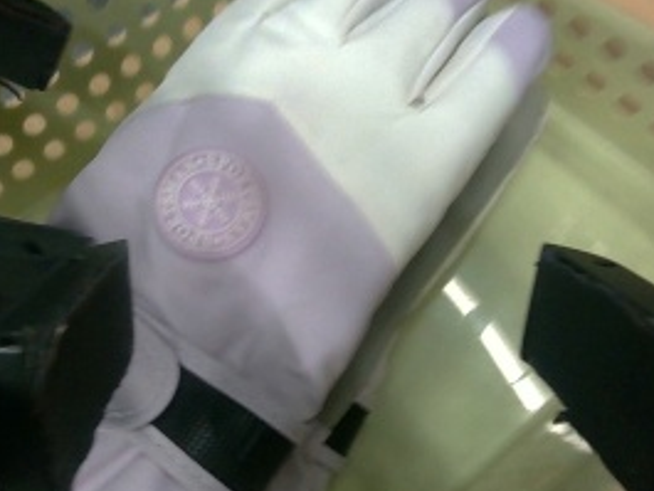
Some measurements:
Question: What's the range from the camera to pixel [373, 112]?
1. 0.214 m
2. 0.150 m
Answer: 2

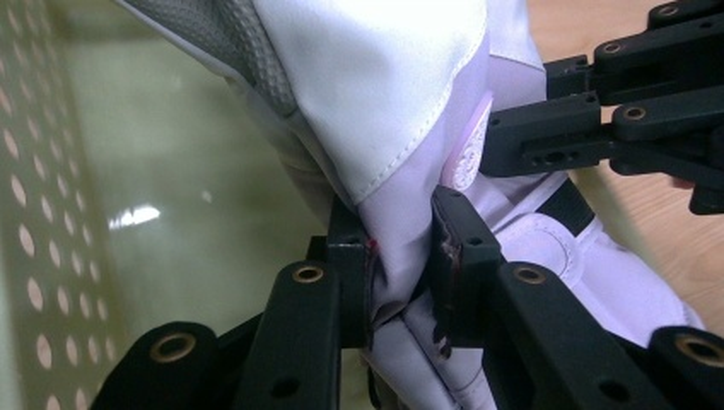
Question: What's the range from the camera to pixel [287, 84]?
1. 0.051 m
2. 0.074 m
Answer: 2

